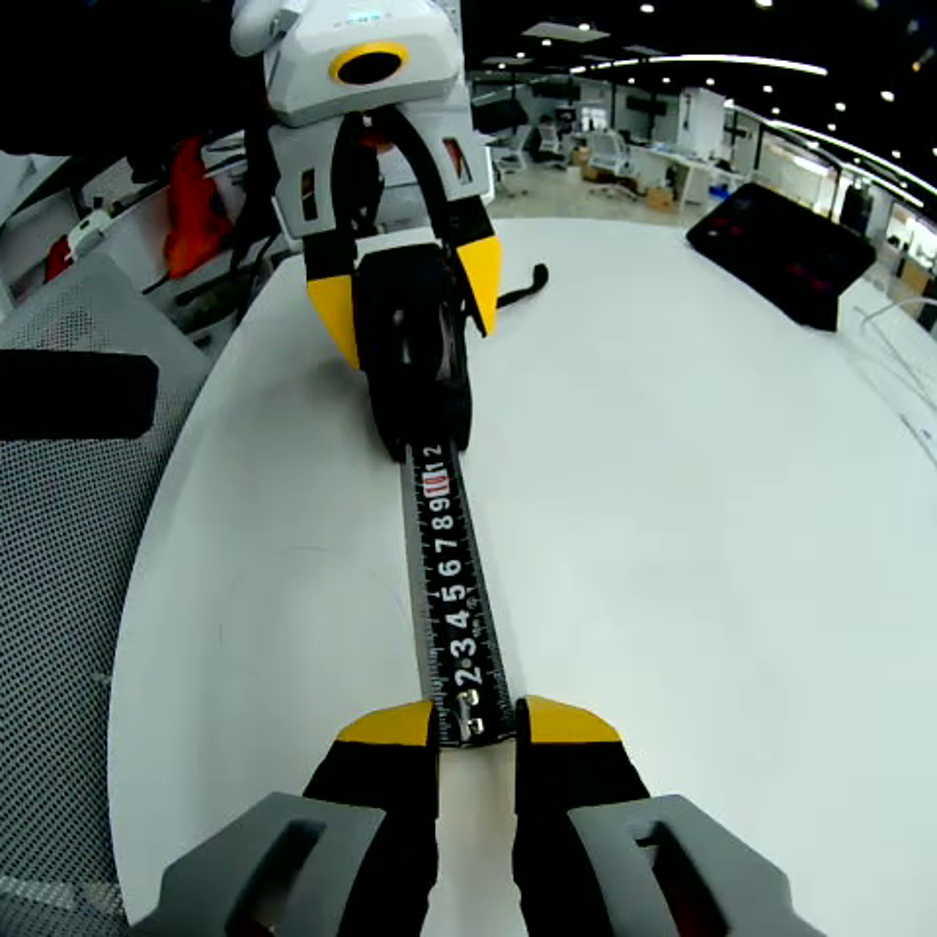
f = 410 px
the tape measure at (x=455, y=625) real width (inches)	1.0
